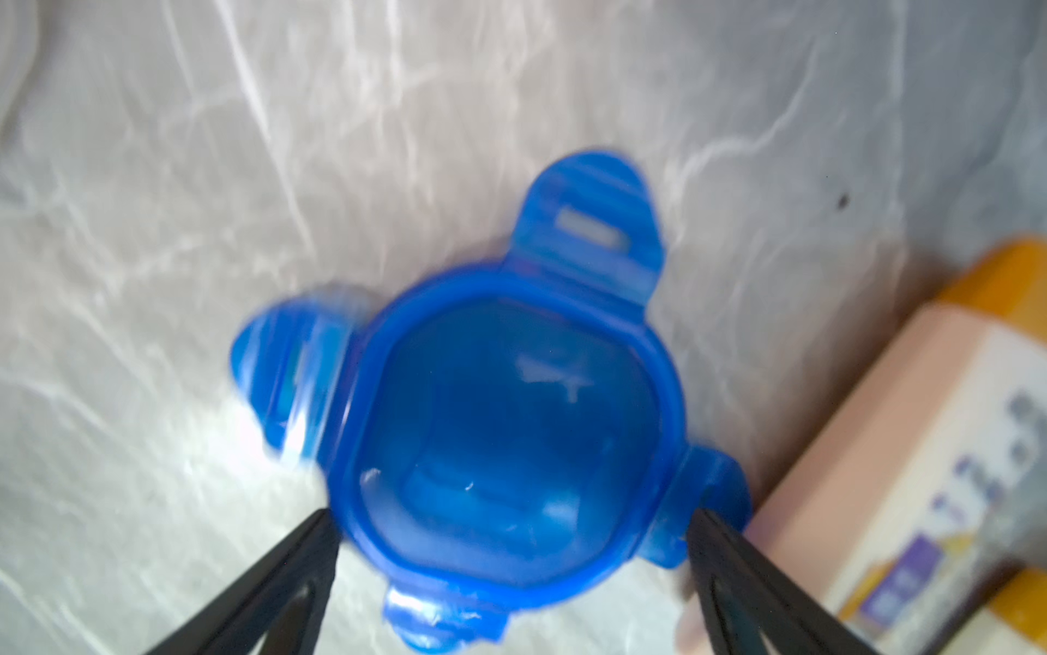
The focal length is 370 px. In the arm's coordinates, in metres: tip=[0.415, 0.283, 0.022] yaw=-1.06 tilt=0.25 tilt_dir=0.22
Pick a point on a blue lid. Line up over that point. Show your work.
Blue lid: at (511, 432)
Spot straight below the gripper: (514, 528)
Offset right in the image ≈ -0.001 m
Offset up in the image ≈ 0.026 m
Image right, in the arm's axes = (cos(yaw), sin(yaw)) = (cos(-1.06), sin(-1.06)) = (0.489, -0.872)
Image up, in the arm's axes = (-sin(yaw), cos(yaw)) = (0.872, 0.489)
Move = offset right × image right + offset up × image up = -0.001 × (0.489, -0.872) + 0.026 × (0.872, 0.489) = (0.022, 0.014) m
Goal = tip + move = (0.415, 0.283) + (0.022, 0.014) = (0.437, 0.297) m
Distance to move = √(0.022² + 0.014²) = 0.026 m
Lined up to begin with (within 0.02 m)? 0.026 ≥ 0.02, so no
